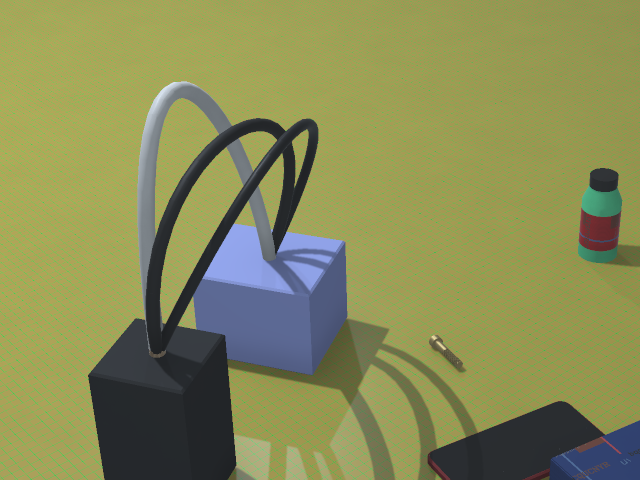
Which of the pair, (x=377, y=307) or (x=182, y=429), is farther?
(x=377, y=307)

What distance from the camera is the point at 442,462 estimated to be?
113.0cm

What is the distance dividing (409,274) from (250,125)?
406mm

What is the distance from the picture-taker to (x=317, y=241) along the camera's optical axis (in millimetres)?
1289

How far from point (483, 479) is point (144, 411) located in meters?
0.299

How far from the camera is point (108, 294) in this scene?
1392 millimetres

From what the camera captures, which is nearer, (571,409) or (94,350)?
(571,409)

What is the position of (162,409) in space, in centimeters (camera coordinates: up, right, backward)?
(-13.4, -12.4, -102.2)

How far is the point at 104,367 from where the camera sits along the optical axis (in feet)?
3.399

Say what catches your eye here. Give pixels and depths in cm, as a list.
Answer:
- bottle (600, 217): 138.4 cm

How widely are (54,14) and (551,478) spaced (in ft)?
4.310

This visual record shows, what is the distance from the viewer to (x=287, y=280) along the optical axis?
1.229 m

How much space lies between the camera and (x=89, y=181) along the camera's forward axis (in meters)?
1.614

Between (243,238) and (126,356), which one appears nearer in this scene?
(126,356)

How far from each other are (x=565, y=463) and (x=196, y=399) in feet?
1.054

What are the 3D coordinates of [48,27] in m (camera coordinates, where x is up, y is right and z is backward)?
(0.339, -0.434, -2.064)

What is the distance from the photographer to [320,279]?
1232 mm

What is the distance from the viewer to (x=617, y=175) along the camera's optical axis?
1378 millimetres
